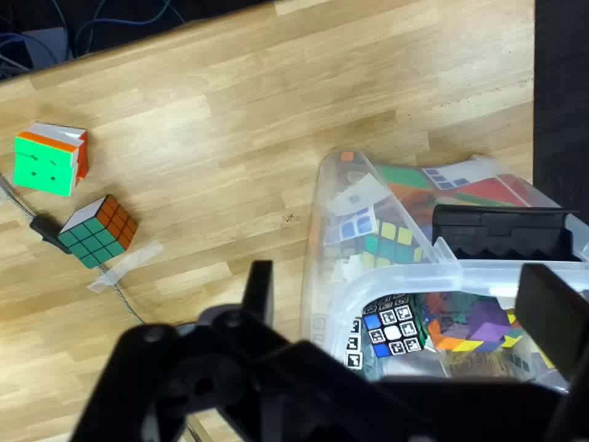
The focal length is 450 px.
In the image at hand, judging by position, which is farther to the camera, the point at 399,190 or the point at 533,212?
the point at 399,190

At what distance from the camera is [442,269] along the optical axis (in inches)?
11.56

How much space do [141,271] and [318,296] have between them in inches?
10.59

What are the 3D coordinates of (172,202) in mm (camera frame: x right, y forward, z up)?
(-154, 578, 23)

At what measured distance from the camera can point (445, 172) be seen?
0.528 meters

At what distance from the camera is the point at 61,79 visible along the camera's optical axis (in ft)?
1.621

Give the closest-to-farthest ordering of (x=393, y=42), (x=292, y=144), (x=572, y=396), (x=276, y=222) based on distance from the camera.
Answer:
(x=572, y=396) < (x=393, y=42) < (x=292, y=144) < (x=276, y=222)

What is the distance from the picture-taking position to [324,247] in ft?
1.548

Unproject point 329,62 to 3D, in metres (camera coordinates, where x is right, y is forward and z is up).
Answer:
(0.039, 0.501, 0.176)

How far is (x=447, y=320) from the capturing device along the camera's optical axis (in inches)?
17.27

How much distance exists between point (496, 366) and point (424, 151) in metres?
0.271

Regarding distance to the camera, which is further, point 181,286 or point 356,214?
point 181,286

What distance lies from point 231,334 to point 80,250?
0.473m

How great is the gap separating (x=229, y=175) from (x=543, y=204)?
0.351 meters

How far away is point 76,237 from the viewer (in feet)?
1.693

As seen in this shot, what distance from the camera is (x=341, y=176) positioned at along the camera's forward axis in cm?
49.7

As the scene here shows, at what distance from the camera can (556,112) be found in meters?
1.359

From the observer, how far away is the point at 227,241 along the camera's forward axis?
614mm

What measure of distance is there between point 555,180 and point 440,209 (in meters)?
1.376

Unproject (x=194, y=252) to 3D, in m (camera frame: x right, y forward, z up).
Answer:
(-0.136, 0.620, -0.042)

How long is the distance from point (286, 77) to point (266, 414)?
456 millimetres

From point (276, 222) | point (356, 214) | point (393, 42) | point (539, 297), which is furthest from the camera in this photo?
point (276, 222)

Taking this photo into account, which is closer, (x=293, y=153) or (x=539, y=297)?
(x=539, y=297)
